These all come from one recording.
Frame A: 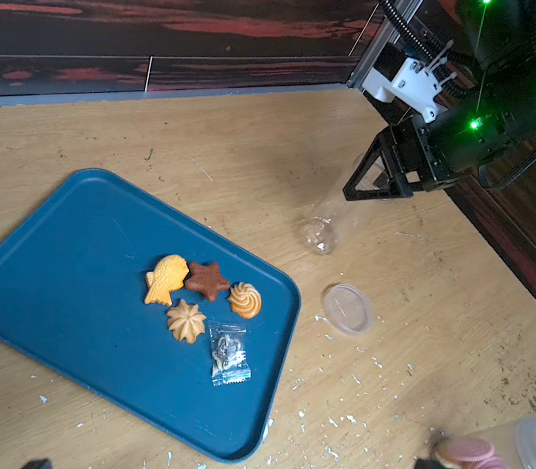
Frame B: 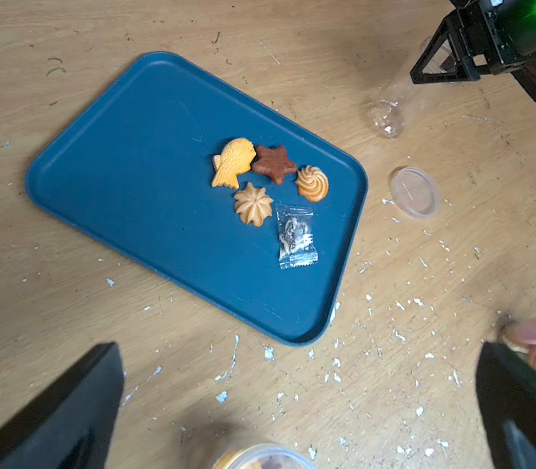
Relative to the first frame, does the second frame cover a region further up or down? Down
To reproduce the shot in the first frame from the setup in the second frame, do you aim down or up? Up
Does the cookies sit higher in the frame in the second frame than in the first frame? Yes
